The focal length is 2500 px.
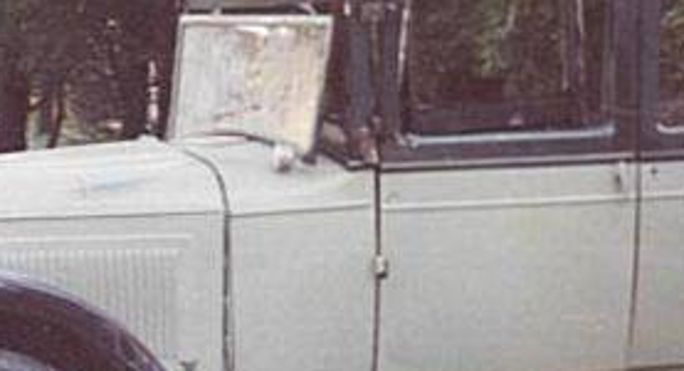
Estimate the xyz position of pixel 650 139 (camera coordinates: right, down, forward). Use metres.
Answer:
(0.88, -0.13, 7.10)

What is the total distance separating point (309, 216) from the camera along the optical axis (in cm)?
681

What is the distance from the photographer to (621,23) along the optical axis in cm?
706

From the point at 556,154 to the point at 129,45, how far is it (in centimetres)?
1259

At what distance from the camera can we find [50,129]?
23.7 metres

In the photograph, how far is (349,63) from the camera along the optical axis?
6858 millimetres

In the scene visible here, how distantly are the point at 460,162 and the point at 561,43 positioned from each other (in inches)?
22.5

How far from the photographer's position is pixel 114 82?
796 inches

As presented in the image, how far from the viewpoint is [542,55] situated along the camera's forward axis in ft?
43.7

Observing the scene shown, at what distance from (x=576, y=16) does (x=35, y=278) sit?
5.62 ft

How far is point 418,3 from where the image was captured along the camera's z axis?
720 centimetres

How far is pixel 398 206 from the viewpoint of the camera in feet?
22.5

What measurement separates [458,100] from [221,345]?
109 cm

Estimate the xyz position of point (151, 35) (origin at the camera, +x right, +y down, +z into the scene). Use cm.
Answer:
(-145, -114, 1910)

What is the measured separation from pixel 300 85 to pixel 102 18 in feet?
39.6

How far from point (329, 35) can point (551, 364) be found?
3.72 feet

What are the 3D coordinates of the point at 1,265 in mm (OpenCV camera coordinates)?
(-904, 213, 6641)

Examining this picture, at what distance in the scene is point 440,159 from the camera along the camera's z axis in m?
6.91
